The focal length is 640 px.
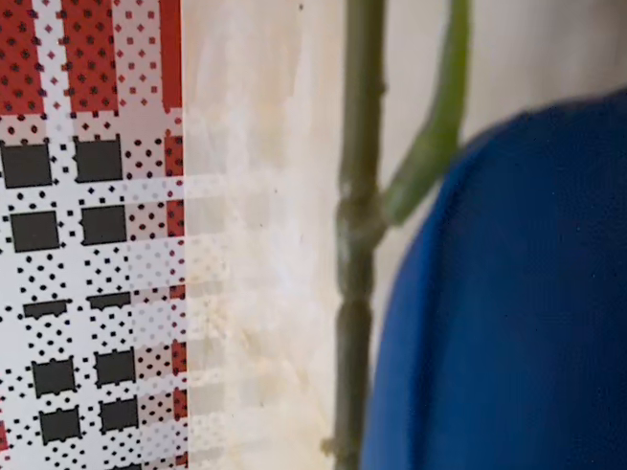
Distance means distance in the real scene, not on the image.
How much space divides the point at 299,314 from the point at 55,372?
23.3 centimetres

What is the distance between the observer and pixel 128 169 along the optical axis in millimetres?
324

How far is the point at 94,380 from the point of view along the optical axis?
0.351 m

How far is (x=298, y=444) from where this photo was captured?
6.61 inches

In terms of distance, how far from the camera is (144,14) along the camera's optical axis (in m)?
0.306

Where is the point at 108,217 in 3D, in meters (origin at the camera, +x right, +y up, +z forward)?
(-0.108, 0.007, 0.326)

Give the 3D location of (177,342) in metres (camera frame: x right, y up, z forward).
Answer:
(-0.081, -0.059, 0.365)

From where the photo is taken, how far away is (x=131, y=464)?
1.241 ft

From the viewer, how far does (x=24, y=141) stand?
0.298 meters

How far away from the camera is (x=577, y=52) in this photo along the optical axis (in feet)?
0.263

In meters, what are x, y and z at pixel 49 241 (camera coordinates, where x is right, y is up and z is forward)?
(-0.136, -0.004, 0.316)

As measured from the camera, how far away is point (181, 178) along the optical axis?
337mm

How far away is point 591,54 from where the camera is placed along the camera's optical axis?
78 millimetres
